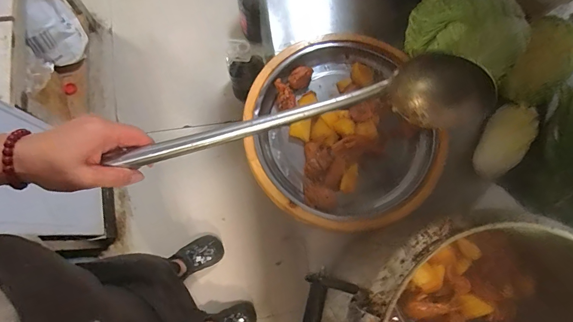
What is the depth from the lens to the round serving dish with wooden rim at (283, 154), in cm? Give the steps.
Opposite edges: (243, 140), (448, 139)
Physical size across the line of sight ≈ 37.2 cm
Size in the image = √((448 - 243)² + (140 - 139)²) = 205 px
Focal length ≈ 340 px
Depth = focal length × physical size / size in the image = 340 × 37.2 / 205 = 61.7 cm
